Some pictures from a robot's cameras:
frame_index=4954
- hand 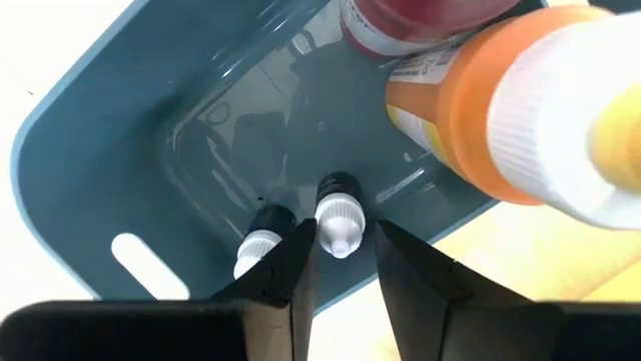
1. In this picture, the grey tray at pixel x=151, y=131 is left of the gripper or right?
left
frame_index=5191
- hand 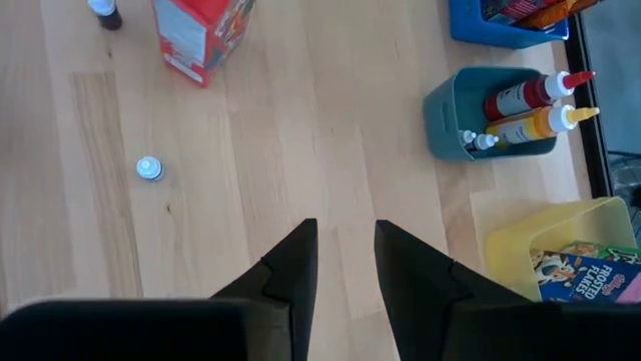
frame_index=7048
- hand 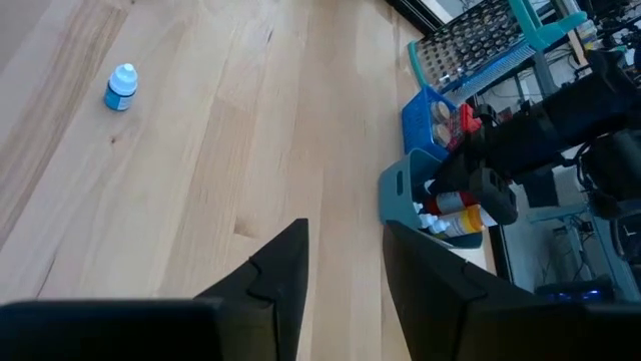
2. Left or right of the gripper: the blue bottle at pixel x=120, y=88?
left
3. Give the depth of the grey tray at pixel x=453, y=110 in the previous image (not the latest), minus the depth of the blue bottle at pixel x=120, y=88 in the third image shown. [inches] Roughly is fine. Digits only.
4
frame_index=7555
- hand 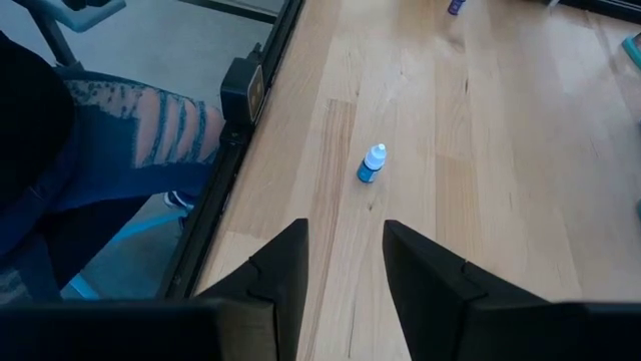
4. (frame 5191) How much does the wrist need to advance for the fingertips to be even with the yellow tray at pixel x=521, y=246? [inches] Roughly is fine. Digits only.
9
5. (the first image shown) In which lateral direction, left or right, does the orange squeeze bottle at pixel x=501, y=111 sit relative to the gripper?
right
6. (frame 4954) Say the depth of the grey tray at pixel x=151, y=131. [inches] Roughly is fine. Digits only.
5
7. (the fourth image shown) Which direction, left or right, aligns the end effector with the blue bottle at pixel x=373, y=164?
right
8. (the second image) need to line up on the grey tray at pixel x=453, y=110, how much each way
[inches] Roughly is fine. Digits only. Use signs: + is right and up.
5, 0
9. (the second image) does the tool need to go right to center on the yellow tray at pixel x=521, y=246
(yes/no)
yes
